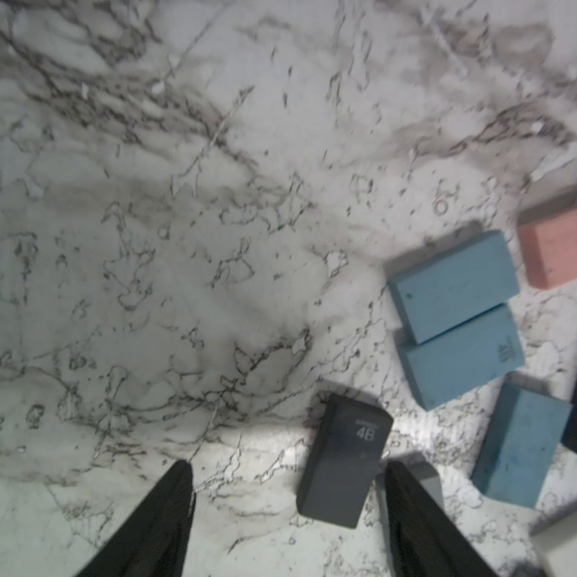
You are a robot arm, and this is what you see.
Operator: Sweeping your eyes across this photo in one direction, from which side, right or left, should you start so that the blue eraser at 441,293 is seen before the black eraser at 344,457? Return JSON.
Robot: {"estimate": "right"}
Operator: Which direction, right or left, would the blue eraser at 441,293 need to go to end up on the other side of the black eraser at 344,457 as seen by the camera? Return JSON.
Robot: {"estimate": "left"}
Operator: Going from the bottom of the image toward the top, which do you get to later: the blue eraser at 441,293 or the black eraser at 344,457? Return JSON.
Robot: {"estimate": "the blue eraser"}
Operator: If a waterline drawn on the image rose steadily from its bottom edge, which of the black eraser at 344,457 or the blue eraser at 441,293 would it reach last? Return JSON.
Robot: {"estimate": "the blue eraser"}
